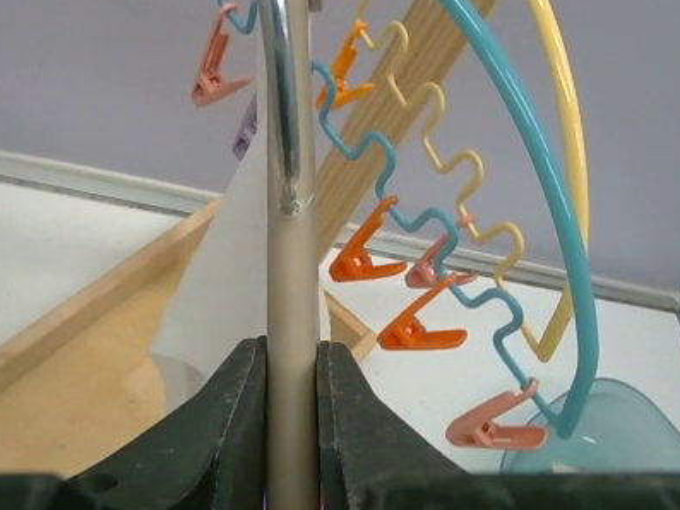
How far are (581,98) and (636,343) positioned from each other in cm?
39.8

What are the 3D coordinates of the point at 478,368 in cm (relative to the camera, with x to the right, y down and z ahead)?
(16.8, 13.9, 81.5)

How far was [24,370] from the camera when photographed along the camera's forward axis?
1.964 ft

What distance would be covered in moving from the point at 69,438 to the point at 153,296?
0.17 m

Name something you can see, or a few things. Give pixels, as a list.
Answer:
- white cloth [218,278]
- blue hanger [542,149]
- yellow hanger [557,81]

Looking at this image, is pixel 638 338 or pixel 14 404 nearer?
pixel 14 404

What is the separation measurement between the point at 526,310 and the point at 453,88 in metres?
0.34

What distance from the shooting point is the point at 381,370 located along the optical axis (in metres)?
0.76

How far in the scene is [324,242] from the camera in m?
0.65

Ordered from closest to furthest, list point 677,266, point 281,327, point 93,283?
point 281,327, point 93,283, point 677,266

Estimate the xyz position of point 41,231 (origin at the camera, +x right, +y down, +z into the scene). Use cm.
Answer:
(-31.7, -2.5, 70.3)

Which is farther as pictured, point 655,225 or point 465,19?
point 655,225

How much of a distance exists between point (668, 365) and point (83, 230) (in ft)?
2.63

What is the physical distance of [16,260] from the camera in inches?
26.44

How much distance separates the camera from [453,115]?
74.9cm

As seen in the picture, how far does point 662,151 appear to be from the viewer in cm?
80.3

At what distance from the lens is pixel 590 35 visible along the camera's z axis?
26.37 inches

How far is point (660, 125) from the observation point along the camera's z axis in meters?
0.77
